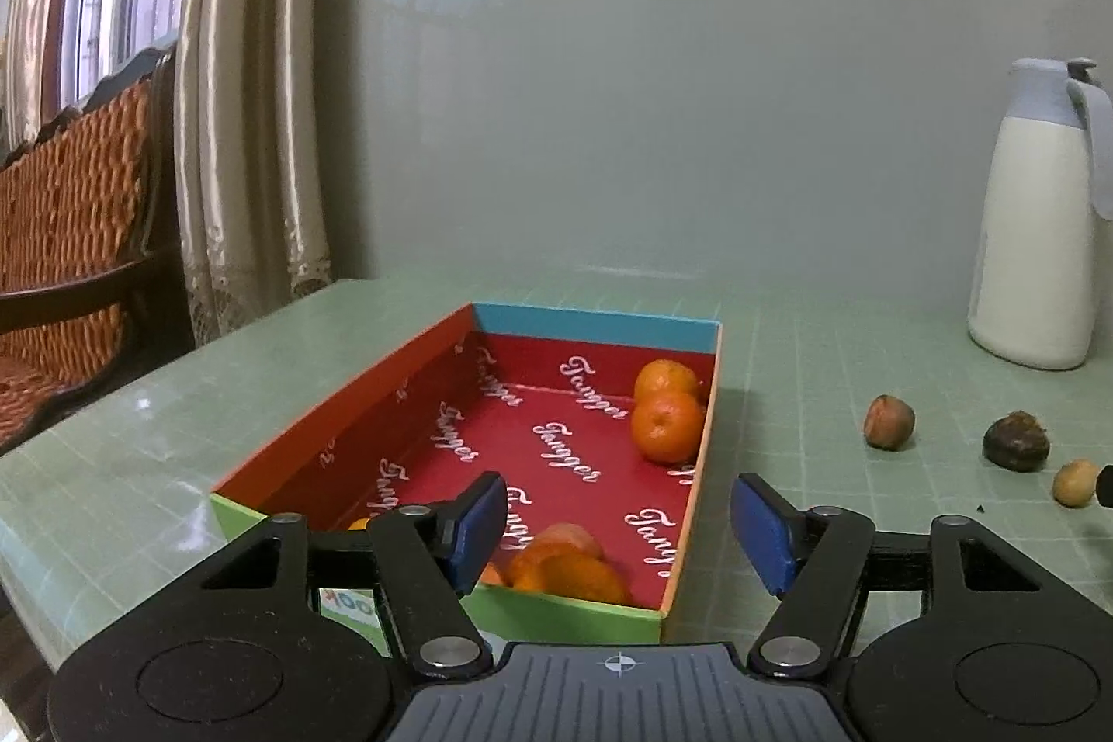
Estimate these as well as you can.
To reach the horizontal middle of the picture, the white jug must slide left.
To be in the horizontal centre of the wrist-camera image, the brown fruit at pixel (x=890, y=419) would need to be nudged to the left.
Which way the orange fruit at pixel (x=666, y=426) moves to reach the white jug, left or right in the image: right.
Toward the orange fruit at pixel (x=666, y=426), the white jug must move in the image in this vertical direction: down.
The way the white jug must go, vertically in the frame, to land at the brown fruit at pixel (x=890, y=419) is down.
